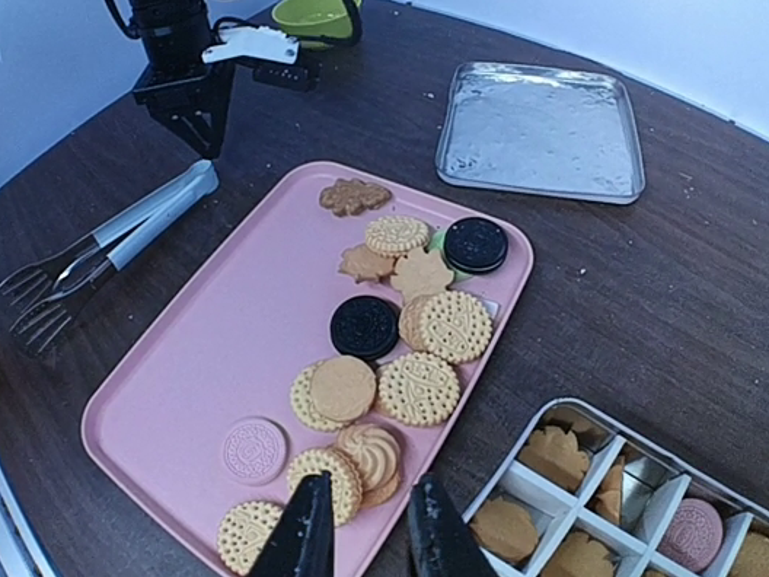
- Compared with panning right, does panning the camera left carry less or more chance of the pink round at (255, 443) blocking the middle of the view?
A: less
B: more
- B
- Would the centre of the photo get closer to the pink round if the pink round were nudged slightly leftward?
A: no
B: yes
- A
